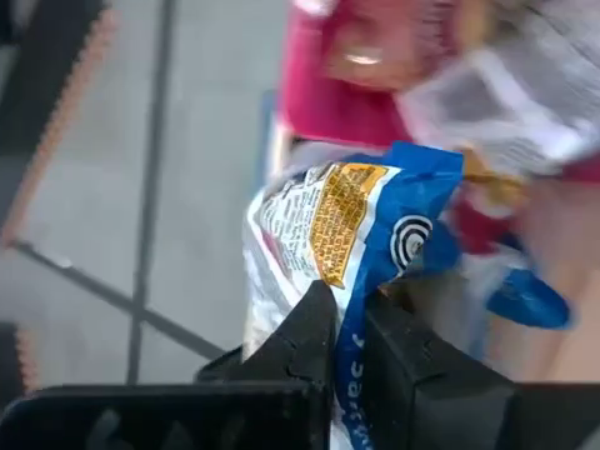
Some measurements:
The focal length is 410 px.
the point at (138,234) camera range	1.62 meters.
the point at (158,300) camera range	1.61 meters.
the point at (195,369) camera range	1.55 meters.
the point at (149,285) camera range	1.63 meters.
the point at (338,415) camera range	0.09 meters.
the point at (126,359) camera range	1.76 meters.
the point at (354,95) distance to camera	0.20 meters.
